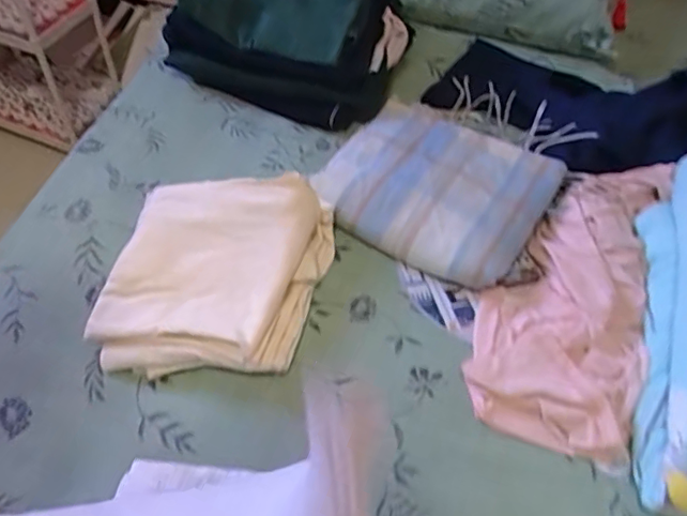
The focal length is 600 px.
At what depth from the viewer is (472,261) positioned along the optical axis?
68.3cm

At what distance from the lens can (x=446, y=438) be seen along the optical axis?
0.605 m

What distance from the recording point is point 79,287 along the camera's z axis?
0.683 m

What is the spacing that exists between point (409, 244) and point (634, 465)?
32.5 cm

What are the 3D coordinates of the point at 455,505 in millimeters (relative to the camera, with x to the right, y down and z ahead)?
(106, 234, 570)

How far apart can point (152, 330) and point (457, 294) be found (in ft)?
1.128

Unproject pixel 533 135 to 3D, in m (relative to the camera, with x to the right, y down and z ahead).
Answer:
(0.269, -0.173, 0.852)

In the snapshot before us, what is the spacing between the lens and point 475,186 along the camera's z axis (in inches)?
29.23

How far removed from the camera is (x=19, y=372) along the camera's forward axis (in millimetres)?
626

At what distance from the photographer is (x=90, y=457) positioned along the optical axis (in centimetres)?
58.7

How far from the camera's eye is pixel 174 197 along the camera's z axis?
69.4 cm

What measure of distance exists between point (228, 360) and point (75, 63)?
1.051m

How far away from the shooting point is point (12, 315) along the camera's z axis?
0.659m

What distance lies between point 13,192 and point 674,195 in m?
1.300

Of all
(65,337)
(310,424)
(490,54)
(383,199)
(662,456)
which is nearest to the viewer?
(310,424)

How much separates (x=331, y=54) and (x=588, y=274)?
1.370ft

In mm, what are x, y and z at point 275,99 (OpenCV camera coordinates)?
(-94, -219, 831)

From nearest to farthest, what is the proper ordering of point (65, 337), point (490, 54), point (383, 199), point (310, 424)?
1. point (310, 424)
2. point (65, 337)
3. point (383, 199)
4. point (490, 54)

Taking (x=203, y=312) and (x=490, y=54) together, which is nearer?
(x=203, y=312)

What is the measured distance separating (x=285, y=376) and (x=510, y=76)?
2.104ft

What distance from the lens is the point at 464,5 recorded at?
88.7cm

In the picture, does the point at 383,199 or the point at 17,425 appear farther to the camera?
the point at 383,199
